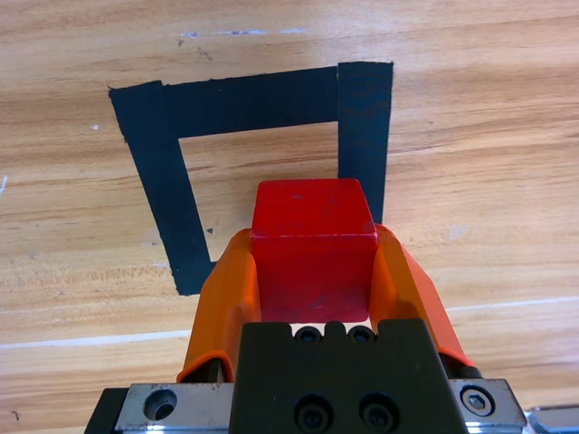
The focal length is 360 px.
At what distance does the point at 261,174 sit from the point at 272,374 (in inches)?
3.66

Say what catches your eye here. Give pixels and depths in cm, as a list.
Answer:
- red cube (314,247): 11.0 cm

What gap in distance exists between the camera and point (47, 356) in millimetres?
207

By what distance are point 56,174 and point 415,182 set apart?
0.489 feet

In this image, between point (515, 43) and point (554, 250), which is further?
point (554, 250)

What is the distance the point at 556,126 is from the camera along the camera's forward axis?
0.14 m

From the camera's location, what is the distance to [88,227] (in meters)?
0.16

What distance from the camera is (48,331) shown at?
7.66 inches

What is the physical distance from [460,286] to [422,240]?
0.04 m

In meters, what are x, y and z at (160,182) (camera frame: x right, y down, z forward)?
(-0.053, -0.016, 0.147)

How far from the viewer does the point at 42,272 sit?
172mm

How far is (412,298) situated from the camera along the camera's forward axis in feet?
0.31

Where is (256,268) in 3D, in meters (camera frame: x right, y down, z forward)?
(-0.010, 0.016, 0.115)

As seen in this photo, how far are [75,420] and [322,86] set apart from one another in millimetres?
274

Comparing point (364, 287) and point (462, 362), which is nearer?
point (462, 362)

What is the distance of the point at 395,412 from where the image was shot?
0.204 ft

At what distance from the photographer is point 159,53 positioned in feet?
0.40

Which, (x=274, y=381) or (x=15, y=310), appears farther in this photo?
(x=15, y=310)
